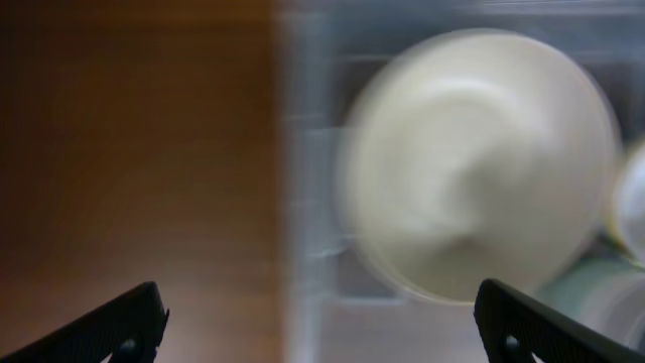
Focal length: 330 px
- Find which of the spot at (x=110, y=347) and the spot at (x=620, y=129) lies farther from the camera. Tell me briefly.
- The spot at (x=620, y=129).
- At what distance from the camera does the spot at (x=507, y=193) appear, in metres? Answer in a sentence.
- Its depth is about 0.300 meters.
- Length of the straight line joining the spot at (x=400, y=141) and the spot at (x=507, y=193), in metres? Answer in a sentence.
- I get 0.112 meters.
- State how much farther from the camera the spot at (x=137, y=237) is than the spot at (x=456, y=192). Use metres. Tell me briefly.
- Roughly 0.052 meters farther from the camera.
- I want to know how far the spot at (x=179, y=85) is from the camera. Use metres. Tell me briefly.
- Depth: 0.337 meters.
